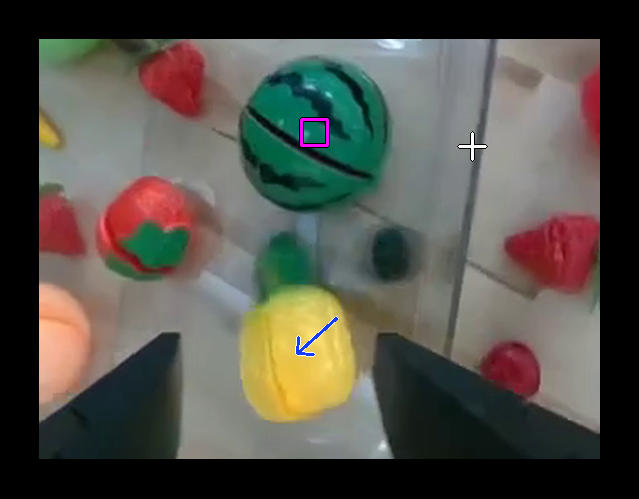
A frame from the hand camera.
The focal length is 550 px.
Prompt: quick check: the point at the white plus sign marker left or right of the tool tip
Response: Right

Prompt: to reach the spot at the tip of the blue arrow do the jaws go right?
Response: Yes

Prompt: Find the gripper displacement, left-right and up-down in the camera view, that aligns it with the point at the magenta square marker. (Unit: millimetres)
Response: 16 mm to the right, 30 mm up

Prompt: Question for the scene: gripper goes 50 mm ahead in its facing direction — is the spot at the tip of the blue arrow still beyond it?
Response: Yes

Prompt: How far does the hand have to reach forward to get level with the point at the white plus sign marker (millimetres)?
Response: 150 mm

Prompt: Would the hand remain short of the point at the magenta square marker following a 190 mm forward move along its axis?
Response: No

